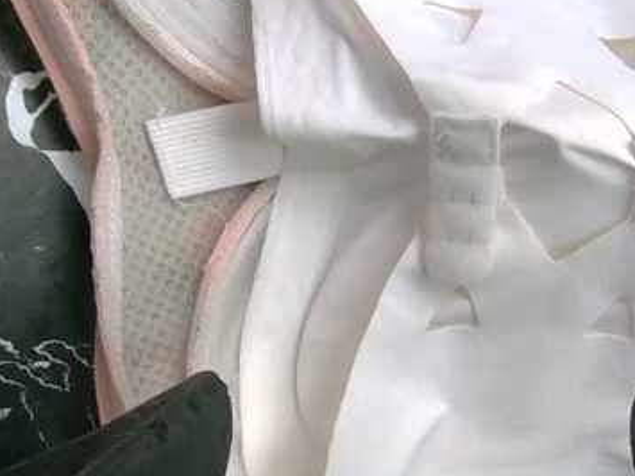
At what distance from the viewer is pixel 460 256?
208 mm

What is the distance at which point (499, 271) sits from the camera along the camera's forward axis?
213mm

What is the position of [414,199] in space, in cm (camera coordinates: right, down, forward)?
(2.7, -1.1, 21.5)

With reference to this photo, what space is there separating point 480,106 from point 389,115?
0.025 metres

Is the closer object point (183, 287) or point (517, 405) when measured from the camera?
point (183, 287)

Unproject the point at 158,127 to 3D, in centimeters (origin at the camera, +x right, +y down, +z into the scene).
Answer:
(-4.0, -2.8, 21.4)

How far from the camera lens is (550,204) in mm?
204

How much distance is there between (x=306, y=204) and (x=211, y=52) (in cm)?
4.8

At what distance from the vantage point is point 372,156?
8.45 inches

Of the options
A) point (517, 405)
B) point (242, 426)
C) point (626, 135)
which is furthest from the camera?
point (517, 405)

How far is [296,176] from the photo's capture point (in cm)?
22.5

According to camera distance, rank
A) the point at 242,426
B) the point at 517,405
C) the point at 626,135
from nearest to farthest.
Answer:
the point at 626,135 → the point at 242,426 → the point at 517,405

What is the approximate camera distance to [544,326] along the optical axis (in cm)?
22.6

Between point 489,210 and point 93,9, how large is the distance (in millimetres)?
114

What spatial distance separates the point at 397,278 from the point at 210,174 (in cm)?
5.8

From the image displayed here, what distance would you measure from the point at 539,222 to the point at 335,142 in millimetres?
59

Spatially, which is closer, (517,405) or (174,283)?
(174,283)

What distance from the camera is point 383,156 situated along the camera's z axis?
21.3 centimetres

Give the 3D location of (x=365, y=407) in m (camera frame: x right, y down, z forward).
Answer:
(0.014, 0.049, 0.222)

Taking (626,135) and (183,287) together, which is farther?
(183,287)

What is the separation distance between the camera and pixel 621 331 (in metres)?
0.227

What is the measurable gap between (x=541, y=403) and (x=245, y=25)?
0.146 metres

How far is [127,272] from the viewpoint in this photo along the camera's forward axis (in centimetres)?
20.9
